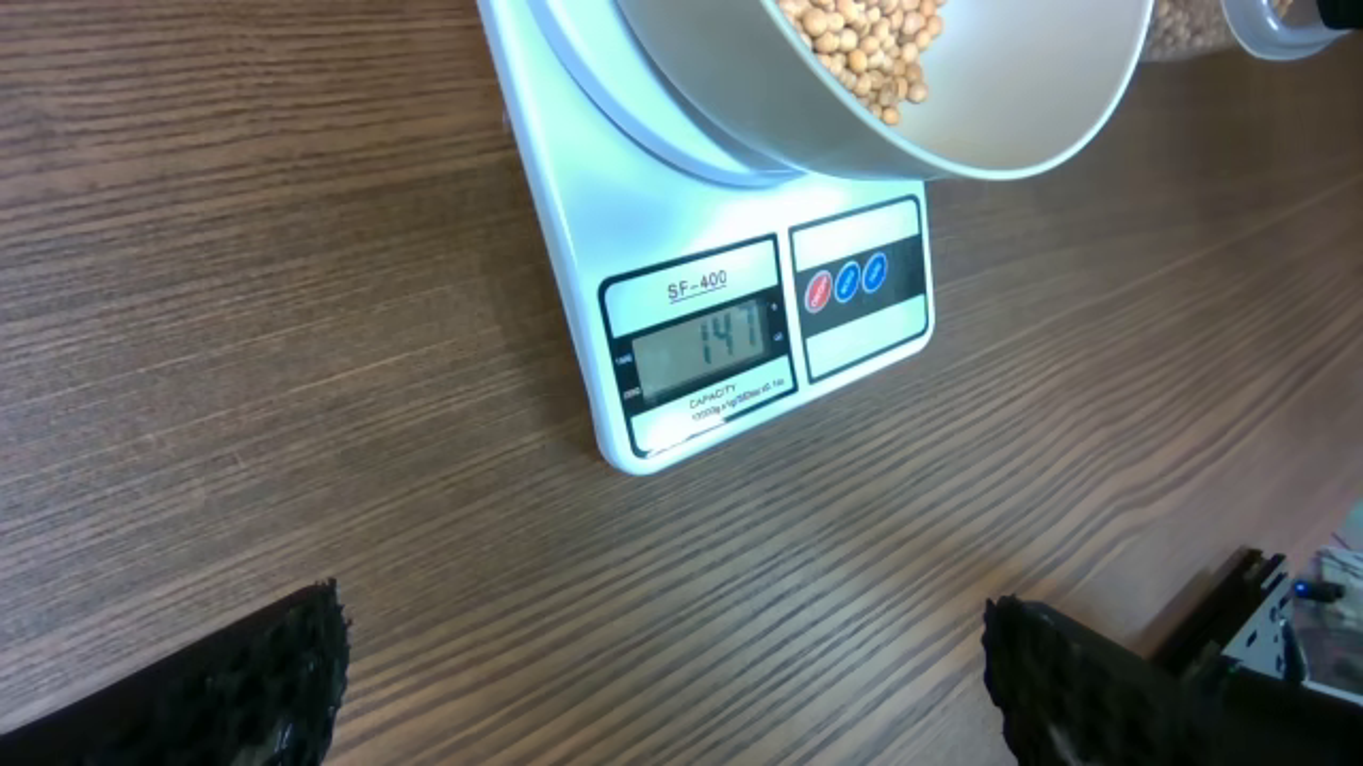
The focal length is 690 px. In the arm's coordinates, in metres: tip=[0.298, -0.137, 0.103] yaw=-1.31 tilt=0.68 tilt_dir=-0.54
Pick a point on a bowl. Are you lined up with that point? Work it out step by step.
Bowl: at (1029, 62)
Where the gripper would land if lowered vertically: (473, 500)
Offset right in the image ≈ 0.141 m
Offset up in the image ≈ 0.129 m
Image right, in the arm's axes = (cos(yaw), sin(yaw)) = (cos(-1.31), sin(-1.31)) = (0.258, -0.966)
Image up, in the arm's axes = (-sin(yaw), cos(yaw)) = (0.966, 0.258)
Move = offset right · image right + offset up · image up = 0.141 · (0.258, -0.966) + 0.129 · (0.966, 0.258) = (0.161, -0.103) m
Goal = tip + move = (0.298, -0.137) + (0.161, -0.103) = (0.459, -0.240) m
Distance to move = √(0.161² + (-0.103)²) = 0.191 m
Lined up (within 0.02 m)? 0.191 ≥ 0.02, so no
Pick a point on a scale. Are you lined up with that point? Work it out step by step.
Scale: at (746, 264)
Where the gripper would land if lowered vertically: (473, 500)
Offset right in the image ≈ 0.079 m
Offset up in the image ≈ 0.072 m
Image right, in the arm's axes = (cos(yaw), sin(yaw)) = (cos(-1.31), sin(-1.31)) = (0.258, -0.966)
Image up, in the arm's axes = (-sin(yaw), cos(yaw)) = (0.966, 0.258)
Move = offset right · image right + offset up · image up = 0.079 · (0.258, -0.966) + 0.072 · (0.966, 0.258) = (0.090, -0.058) m
Goal = tip + move = (0.298, -0.137) + (0.090, -0.058) = (0.388, -0.195) m
Distance to move = √(0.090² + (-0.058)²) = 0.107 m
Lined up (within 0.02 m)? 0.107 ≥ 0.02, so no
